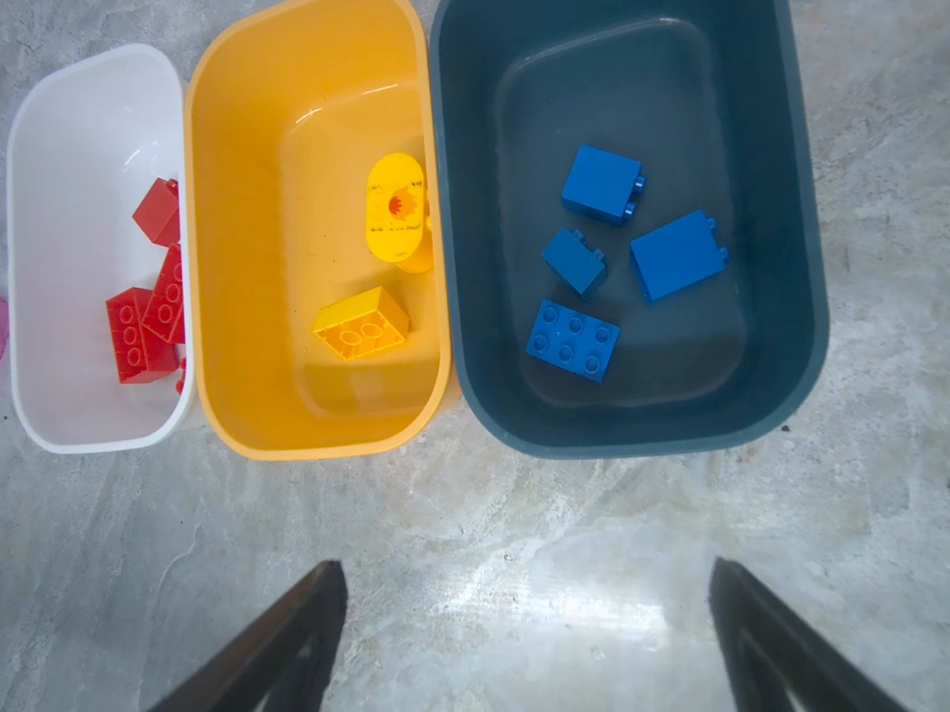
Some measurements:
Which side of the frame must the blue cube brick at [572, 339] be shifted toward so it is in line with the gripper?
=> Left
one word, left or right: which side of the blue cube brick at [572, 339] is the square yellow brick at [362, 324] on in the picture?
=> Left
